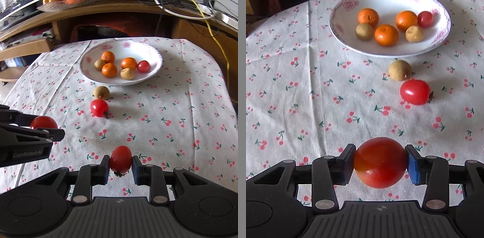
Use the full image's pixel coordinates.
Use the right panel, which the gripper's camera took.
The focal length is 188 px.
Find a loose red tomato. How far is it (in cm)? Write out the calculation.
Pixel: (415, 91)
Edges: (399, 88), (429, 95)
Apparent size = √((429 − 399)² + (95 − 88)²) = 31 px
Real size ≈ 3.5 cm
Depth = focal length × real size ÷ apparent size = 188 × 3.5 ÷ 31 = 21.2 cm
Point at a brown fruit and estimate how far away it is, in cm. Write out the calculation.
Pixel: (399, 70)
Edges: (388, 70), (411, 70)
Apparent size = 411 − 388 = 23 px
Real size ≈ 2.9 cm
Depth = focal length × real size ÷ apparent size = 188 × 2.9 ÷ 23 = 23.7 cm
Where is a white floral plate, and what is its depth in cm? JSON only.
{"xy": [341, 8], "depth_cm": 27.6}
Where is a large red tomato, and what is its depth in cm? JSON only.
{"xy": [380, 170], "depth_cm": 12.3}
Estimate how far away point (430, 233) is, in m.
0.046
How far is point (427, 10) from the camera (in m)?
0.289
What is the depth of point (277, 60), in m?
0.259
